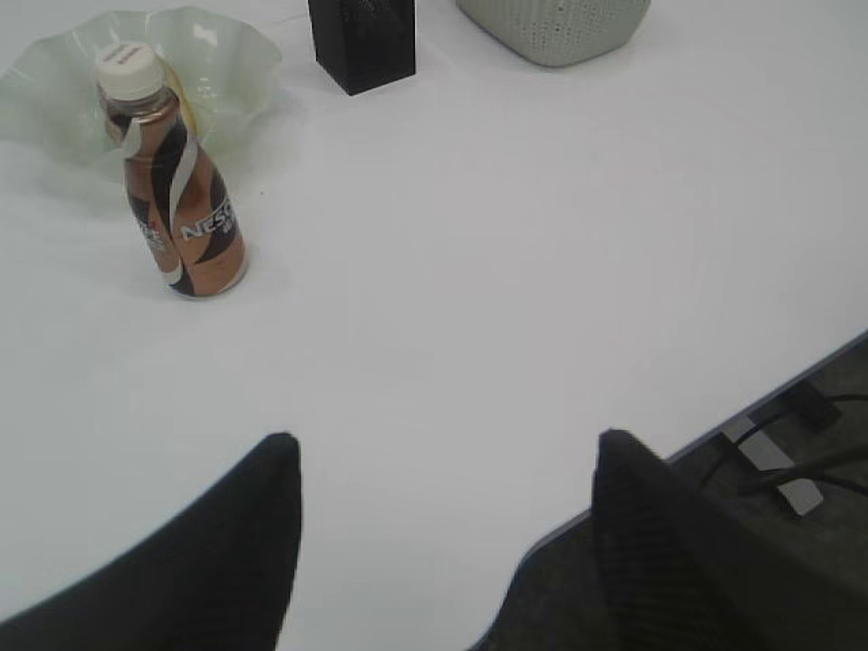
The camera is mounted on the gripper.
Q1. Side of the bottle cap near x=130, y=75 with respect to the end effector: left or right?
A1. left

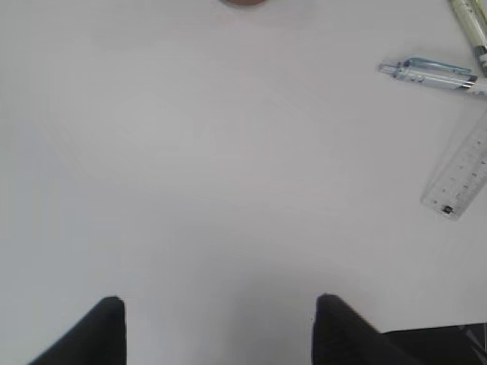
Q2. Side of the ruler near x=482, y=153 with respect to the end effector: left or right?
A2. right

